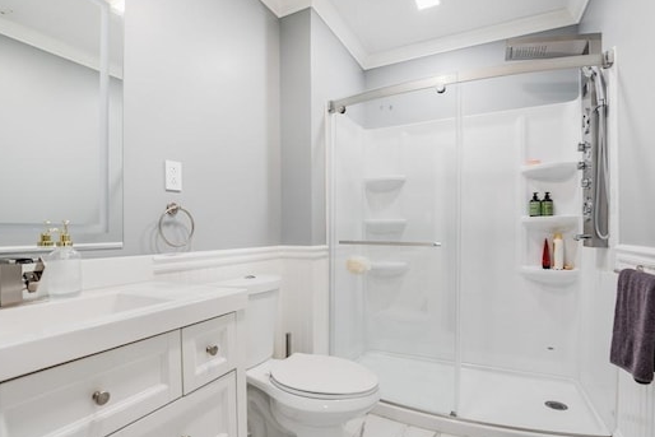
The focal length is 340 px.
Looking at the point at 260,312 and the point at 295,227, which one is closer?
the point at 260,312

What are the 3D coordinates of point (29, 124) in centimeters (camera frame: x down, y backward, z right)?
(-28, -106, -90)

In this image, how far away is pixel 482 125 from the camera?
247 centimetres

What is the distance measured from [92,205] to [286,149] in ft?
3.80

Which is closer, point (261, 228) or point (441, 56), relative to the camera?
point (261, 228)

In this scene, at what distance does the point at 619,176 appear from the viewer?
5.15ft

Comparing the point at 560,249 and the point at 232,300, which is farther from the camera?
the point at 560,249

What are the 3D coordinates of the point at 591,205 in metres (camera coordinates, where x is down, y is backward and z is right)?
(-0.07, -1.89, 1.45)

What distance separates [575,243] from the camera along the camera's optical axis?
227 centimetres

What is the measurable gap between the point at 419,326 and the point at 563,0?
88.3 inches

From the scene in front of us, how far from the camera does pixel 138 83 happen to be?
1346 millimetres

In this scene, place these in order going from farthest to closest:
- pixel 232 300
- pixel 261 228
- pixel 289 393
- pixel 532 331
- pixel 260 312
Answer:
pixel 532 331 > pixel 261 228 > pixel 260 312 > pixel 289 393 > pixel 232 300

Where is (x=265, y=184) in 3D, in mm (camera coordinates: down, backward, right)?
(-197, -2025, -362)

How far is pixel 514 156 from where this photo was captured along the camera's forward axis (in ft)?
7.89

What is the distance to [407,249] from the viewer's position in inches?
82.8

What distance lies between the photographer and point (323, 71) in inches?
88.2

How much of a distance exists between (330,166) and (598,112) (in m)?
1.45

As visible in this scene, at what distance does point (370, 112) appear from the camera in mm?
2236

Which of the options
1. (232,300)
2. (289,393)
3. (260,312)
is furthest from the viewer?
(260,312)

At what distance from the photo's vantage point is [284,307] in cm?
206

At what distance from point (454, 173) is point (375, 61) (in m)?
1.45

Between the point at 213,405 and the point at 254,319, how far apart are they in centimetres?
57

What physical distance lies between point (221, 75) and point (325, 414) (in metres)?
1.61
